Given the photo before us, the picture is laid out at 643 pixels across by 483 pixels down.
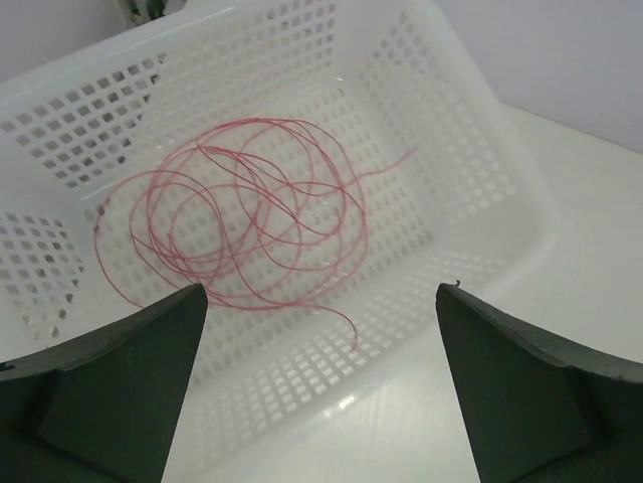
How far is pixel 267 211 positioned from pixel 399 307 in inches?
5.44

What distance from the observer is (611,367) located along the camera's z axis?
0.069m

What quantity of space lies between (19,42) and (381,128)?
0.299m

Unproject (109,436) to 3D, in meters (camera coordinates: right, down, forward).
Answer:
(-0.043, 0.040, 0.085)

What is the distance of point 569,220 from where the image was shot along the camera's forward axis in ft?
1.303

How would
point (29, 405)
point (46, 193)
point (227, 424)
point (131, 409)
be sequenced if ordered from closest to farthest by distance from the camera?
point (29, 405) → point (131, 409) → point (227, 424) → point (46, 193)

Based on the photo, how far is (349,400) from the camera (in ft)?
0.761

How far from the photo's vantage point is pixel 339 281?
13.62 inches

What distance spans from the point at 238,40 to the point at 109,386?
0.898ft

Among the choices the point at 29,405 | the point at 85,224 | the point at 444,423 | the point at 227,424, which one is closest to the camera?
the point at 29,405

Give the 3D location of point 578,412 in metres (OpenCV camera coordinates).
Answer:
(0.046, 0.027, 0.065)

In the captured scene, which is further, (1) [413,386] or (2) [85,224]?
(1) [413,386]

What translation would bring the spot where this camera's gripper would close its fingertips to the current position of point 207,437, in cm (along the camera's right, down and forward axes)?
(-6.4, 10.2, 10.3)

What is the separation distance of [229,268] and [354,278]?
0.358 feet

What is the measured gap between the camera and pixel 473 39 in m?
0.345

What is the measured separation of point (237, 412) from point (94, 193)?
0.697 ft

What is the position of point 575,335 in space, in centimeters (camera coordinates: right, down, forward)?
(26.6, 8.2, 37.8)

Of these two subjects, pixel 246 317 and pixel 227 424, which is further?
pixel 246 317

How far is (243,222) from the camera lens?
33.8cm

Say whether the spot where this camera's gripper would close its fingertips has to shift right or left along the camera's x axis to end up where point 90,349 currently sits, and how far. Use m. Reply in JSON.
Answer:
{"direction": "left", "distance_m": 0.046}

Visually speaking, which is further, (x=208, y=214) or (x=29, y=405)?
(x=208, y=214)

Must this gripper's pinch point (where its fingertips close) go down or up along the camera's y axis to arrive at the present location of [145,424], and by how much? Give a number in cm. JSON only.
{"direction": "down", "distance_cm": 2.7}

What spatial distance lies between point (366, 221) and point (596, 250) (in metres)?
0.255

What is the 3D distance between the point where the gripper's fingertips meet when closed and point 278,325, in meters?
0.191

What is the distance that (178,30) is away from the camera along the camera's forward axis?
0.815ft

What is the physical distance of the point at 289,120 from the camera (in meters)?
0.357

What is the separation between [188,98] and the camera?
12.09 inches
